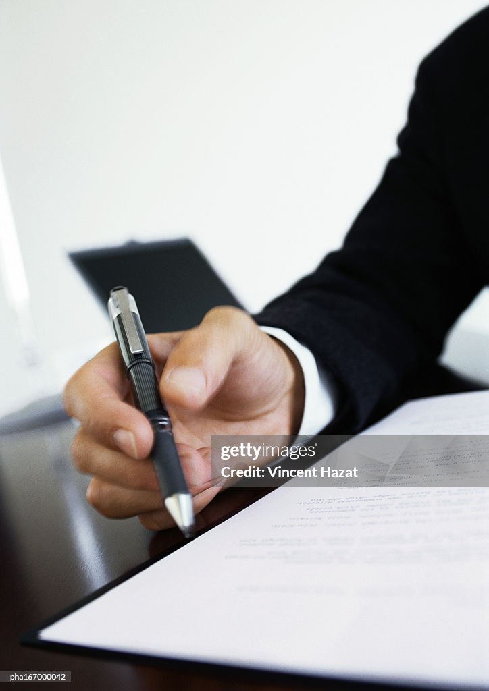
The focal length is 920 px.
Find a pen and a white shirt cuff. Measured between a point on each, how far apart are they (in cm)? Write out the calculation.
Pen: pixel (150, 405), depth ~ 42.7 cm
White shirt cuff: pixel (313, 384), depth ~ 55.4 cm
Difference across the image ~ 8.5 cm
Depth difference = 55.4 - 42.7 = 12.7 cm
Distance = sqrt(difference across the image**2 + depth difference**2) = sqrt(8.5**2 + 12.7**2) = 15.3 cm
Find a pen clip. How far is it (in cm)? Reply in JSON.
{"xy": [127, 320], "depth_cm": 47.2}
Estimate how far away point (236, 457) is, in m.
0.50
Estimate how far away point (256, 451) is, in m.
0.51
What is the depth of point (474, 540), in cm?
34.8
